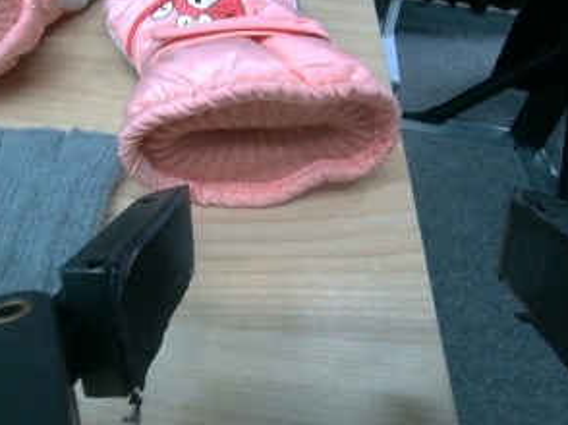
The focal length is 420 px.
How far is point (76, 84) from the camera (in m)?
0.205
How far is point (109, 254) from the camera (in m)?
0.066
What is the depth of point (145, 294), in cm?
7.1
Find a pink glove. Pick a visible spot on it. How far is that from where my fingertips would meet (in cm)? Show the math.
Where the fingertips would meet: pixel (337, 217), depth ≈ 11.2 cm
Pink glove: pixel (261, 114), depth ≈ 13.6 cm
Ahead = object depth - fingertip depth = 13.6 - 11.2 = 2.4 cm
Right of the fingertips ≈ -2.3 cm
Down from the fingertips ≈ -3.2 cm
Distance = √(ahead² + right² + down²) = √(2.4² + (-2.3)² + (-3.2)²) = 4.6 cm
